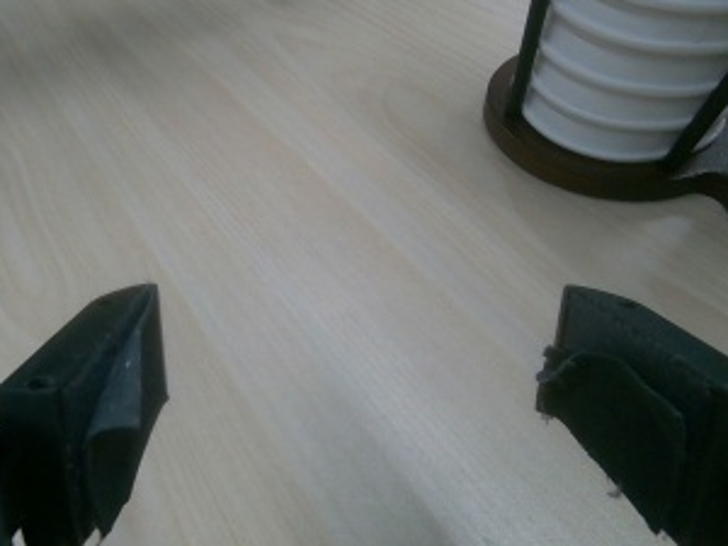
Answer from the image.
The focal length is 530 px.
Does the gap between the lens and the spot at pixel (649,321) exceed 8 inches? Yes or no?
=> No.
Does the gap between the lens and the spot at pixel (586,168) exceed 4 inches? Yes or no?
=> Yes.
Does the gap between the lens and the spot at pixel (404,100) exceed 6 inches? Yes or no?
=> Yes.
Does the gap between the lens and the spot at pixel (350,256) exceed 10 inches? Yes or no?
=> No.
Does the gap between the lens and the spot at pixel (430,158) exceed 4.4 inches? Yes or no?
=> Yes.
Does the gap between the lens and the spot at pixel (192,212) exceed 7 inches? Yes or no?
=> Yes.
